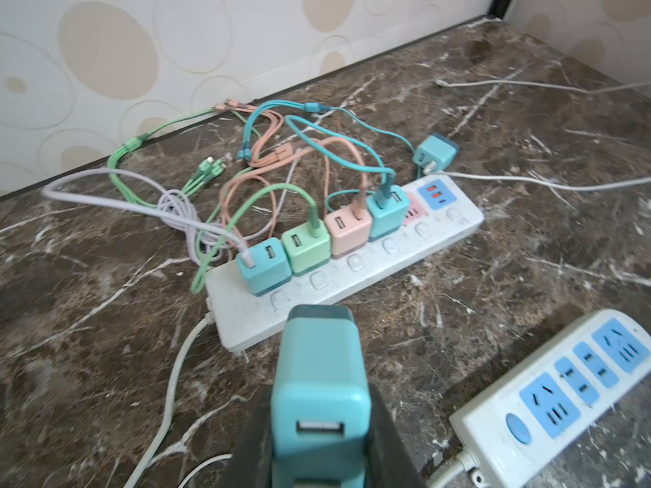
Of the long white plastic power strip located at <243, 325> and the teal cube-shaped USB charger plug located at <320, 362>, which is a longer way from the camera?
Answer:
long white plastic power strip
Of the surface at <554, 149> and the surface at <140, 214>, which is a longer way from the camera?
Answer:
surface at <554, 149>
Of the surface at <257, 308> and the surface at <609, 255>, which is a longer way from the camera?
Answer:
surface at <609, 255>
Of the surface at <474, 119> and the surface at <181, 303>, which is a longer way from the camera?
Answer:
surface at <474, 119>
For this image, determine the depth of the surface at <552, 23>. [mm]
Answer:
578
What's the straight distance from the teal cube-shaped USB charger plug located at <320, 362> over to the long white plastic power strip located at <243, 325> in mm?
Answer:
189
